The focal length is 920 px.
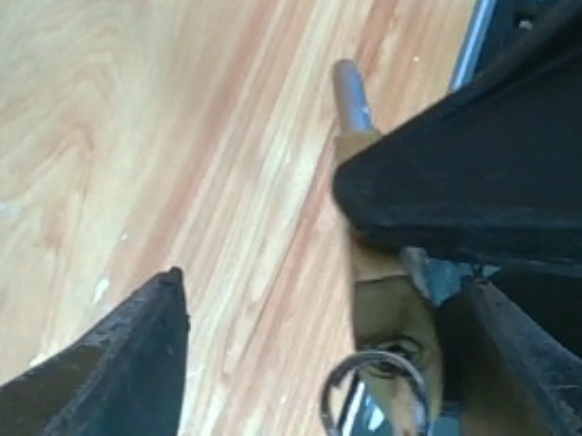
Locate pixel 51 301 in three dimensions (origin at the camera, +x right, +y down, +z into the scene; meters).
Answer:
(-0.061, 0.021, 0.239)

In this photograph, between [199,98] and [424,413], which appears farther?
[199,98]

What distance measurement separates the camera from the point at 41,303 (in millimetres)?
236

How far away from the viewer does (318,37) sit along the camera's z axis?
0.328 m

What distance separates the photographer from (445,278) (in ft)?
0.454

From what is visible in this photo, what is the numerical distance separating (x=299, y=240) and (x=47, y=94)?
120 millimetres

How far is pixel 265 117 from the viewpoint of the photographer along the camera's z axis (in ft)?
1.004

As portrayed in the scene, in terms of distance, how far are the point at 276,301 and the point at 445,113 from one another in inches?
7.72

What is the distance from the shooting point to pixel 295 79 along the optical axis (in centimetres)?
31.8

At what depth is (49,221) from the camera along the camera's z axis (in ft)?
0.777

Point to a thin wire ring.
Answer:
(367, 405)

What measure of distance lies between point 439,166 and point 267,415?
21.1 centimetres

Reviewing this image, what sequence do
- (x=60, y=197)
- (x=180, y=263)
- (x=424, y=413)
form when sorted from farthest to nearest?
(x=180, y=263) > (x=60, y=197) > (x=424, y=413)

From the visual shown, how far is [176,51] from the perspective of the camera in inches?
10.61

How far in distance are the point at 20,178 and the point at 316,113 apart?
0.130 meters

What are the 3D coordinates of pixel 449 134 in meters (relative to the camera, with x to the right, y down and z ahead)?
(0.022, -0.012, 0.126)

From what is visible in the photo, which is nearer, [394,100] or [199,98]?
[199,98]

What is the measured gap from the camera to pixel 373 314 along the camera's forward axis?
127mm
